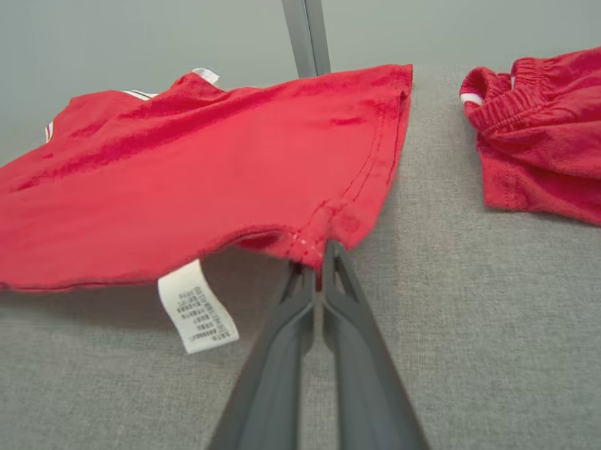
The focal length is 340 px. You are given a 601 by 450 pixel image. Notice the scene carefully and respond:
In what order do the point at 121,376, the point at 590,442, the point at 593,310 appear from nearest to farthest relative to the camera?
1. the point at 590,442
2. the point at 593,310
3. the point at 121,376

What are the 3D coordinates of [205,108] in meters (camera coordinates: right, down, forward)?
(-0.089, -0.110, 0.320)

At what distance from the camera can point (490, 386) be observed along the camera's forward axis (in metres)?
0.140

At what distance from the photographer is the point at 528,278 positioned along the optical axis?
0.164m

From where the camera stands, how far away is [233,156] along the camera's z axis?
0.865 ft

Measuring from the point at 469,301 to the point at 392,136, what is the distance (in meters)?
0.130

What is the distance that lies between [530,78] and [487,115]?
2.87 inches

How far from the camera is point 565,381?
134 mm

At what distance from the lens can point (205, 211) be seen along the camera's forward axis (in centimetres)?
21.0

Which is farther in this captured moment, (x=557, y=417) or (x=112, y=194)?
(x=112, y=194)

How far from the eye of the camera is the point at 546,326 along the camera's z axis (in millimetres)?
148

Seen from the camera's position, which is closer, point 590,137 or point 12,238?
point 590,137

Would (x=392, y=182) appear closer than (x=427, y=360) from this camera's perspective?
No

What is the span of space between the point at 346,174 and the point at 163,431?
167 mm

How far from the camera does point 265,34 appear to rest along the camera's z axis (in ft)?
2.131

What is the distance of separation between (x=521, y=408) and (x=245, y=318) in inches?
5.13

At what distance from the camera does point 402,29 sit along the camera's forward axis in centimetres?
61.5

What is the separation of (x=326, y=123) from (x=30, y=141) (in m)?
0.402

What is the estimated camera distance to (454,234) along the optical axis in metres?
0.189

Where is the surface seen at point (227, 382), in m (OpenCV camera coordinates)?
(-0.036, 0.076, 0.164)

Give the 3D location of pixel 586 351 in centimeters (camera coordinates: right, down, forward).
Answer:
(12.1, 5.4, 13.8)

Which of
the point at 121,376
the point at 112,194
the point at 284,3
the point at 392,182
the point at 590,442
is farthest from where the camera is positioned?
the point at 284,3
